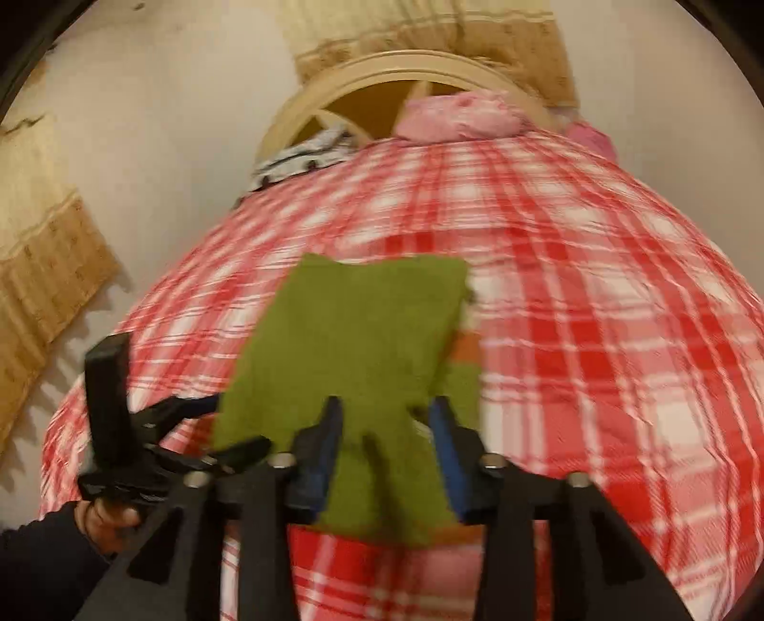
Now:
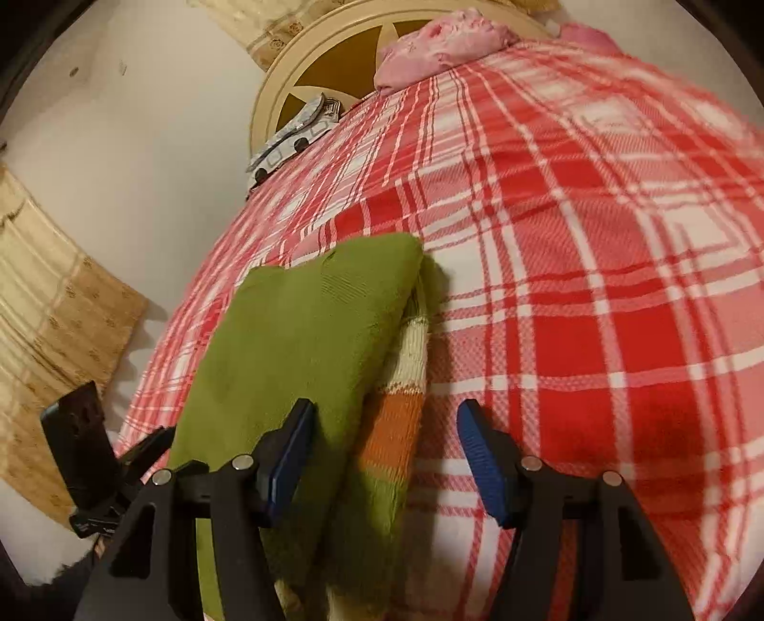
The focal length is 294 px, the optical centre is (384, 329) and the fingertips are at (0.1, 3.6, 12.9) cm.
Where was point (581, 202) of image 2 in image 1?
[558, 266]
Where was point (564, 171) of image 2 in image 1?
[550, 248]
